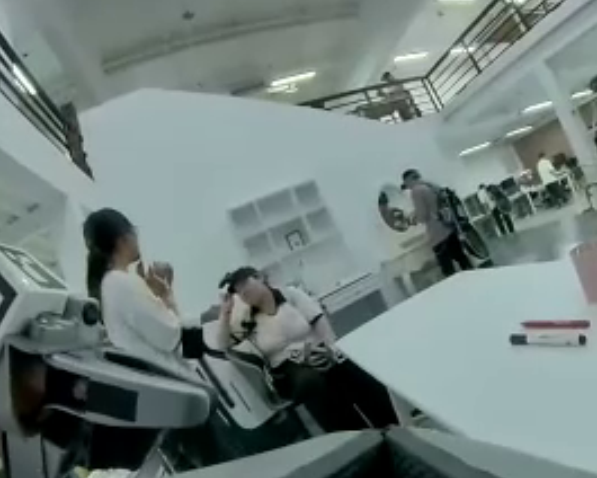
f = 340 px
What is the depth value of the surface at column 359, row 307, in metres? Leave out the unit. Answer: 3.24
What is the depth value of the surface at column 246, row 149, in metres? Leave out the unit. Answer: 3.64
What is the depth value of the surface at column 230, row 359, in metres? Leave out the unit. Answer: 1.88
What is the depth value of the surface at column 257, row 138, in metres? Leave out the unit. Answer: 3.71
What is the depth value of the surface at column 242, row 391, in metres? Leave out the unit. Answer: 2.13
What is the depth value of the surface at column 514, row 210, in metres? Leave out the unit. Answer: 5.26
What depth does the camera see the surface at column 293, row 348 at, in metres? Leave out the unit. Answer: 1.93
